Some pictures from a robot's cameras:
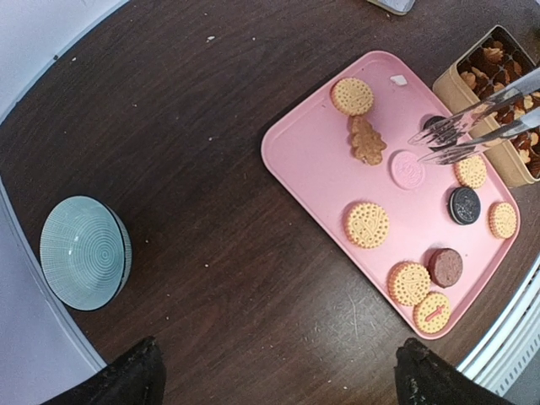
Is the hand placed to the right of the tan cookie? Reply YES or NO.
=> NO.
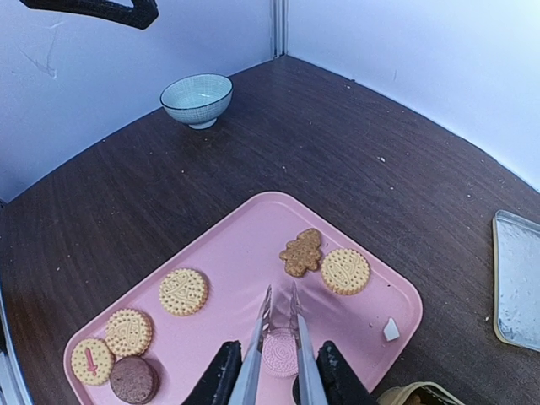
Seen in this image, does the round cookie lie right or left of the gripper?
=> right
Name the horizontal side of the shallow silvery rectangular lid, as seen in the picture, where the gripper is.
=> left
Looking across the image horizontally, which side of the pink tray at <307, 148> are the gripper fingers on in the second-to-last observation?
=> left
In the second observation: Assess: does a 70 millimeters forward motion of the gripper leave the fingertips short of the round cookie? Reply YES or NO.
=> YES.
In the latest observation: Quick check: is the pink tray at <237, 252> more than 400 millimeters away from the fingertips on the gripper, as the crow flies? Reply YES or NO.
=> NO.
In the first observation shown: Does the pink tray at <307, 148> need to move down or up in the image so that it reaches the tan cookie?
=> down
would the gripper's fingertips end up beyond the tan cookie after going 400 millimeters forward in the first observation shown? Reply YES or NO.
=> YES.
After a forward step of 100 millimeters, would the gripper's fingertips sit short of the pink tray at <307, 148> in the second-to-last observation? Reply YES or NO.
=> YES.
